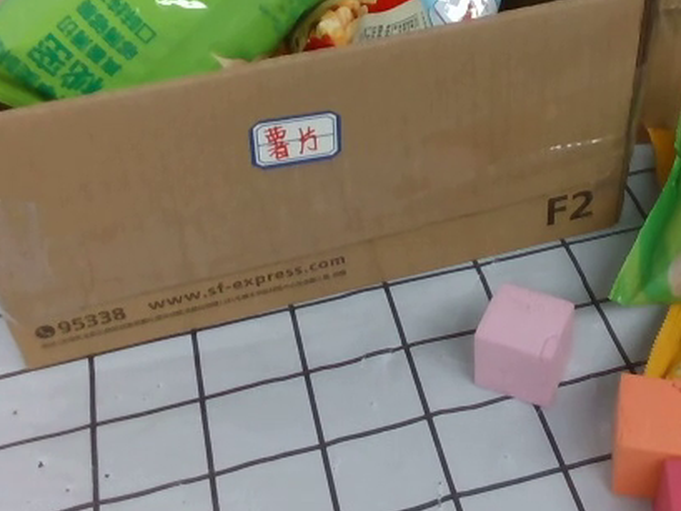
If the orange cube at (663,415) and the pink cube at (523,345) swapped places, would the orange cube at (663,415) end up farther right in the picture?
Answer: no
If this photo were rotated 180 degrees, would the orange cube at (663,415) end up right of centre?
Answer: no
